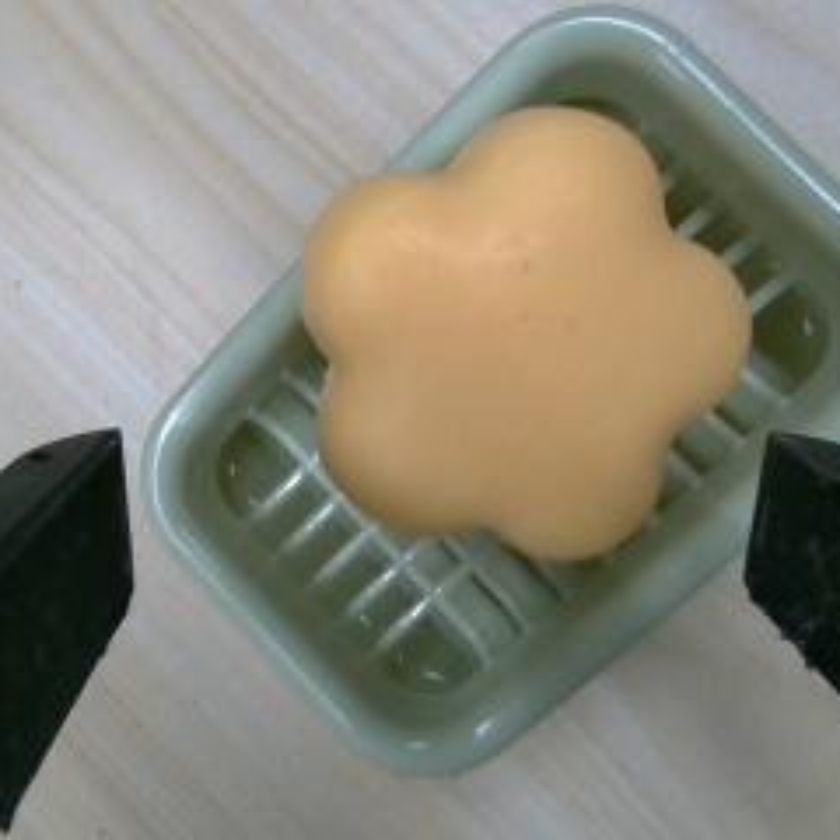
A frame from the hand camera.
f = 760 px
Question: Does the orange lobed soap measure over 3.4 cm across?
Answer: Yes

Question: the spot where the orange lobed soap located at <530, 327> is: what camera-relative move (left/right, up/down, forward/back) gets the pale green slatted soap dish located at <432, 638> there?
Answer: 1 cm right, 6 cm up, 5 cm back

